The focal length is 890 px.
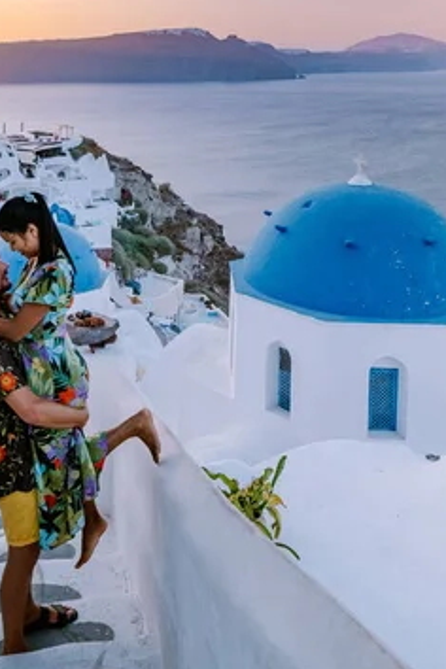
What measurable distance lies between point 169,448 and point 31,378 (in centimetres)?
48

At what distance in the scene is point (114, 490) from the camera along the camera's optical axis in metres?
3.24

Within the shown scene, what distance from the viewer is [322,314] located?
7.68m

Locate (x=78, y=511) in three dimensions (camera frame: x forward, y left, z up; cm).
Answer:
(253, 40, -49)

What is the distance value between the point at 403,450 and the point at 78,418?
18.5ft

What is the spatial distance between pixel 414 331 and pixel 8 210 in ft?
18.7

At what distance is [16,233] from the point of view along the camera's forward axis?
2.29 metres

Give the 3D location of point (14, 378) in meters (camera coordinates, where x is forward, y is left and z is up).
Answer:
(2.27, 0.52, -0.11)

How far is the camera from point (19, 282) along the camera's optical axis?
91.2 inches

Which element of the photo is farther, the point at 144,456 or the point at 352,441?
the point at 352,441

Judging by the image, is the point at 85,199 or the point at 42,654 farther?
the point at 85,199

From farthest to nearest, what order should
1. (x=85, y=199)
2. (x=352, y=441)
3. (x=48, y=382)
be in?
(x=85, y=199) → (x=352, y=441) → (x=48, y=382)

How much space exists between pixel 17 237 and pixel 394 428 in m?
6.14

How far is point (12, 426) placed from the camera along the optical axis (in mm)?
2349

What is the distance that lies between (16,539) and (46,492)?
15cm

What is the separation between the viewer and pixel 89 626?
8.93ft

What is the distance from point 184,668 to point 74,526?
534mm

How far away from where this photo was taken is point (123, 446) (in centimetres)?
303

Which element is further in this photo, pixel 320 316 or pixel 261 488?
pixel 320 316

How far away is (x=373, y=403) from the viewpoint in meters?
7.92

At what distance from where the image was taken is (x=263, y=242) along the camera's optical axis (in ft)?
28.0

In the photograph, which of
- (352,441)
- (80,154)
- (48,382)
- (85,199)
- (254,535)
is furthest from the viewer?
(80,154)

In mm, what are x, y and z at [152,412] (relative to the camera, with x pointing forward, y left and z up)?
(2757, 216, -239)
